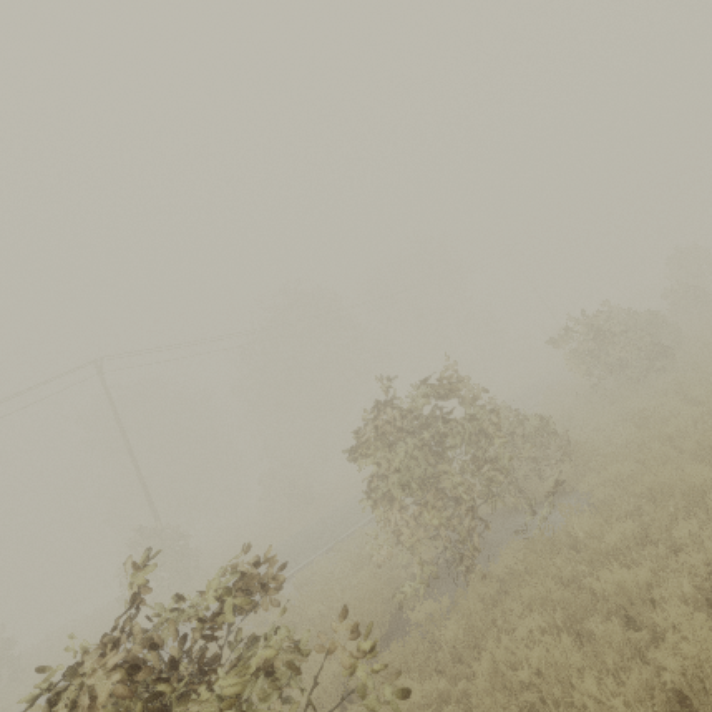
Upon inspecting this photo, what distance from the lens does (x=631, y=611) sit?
5.92 metres

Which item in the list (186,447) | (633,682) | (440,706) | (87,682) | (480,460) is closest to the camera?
(87,682)

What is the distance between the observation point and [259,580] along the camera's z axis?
17.1 feet

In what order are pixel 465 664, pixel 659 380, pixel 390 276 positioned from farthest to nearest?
pixel 390 276 → pixel 659 380 → pixel 465 664

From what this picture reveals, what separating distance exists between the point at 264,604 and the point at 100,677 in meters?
1.68

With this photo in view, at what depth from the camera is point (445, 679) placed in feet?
22.0

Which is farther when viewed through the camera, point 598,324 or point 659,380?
point 598,324

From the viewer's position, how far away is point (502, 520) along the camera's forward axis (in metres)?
12.3

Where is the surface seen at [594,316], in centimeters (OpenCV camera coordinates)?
(815, -138, 1724)

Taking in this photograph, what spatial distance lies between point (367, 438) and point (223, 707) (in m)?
6.43

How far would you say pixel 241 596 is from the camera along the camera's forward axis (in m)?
5.35

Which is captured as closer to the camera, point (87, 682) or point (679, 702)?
point (87, 682)

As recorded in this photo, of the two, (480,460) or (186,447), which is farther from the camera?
(186,447)

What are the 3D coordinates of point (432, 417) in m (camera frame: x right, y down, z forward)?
(1.62, 1.20, 11.07)

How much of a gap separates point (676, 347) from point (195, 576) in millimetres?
23854

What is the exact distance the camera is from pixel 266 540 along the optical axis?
28520 mm

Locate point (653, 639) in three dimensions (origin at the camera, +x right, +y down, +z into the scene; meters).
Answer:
(3.05, 2.85, 5.53)

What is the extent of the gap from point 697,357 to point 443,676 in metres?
12.7

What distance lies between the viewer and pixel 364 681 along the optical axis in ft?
15.3
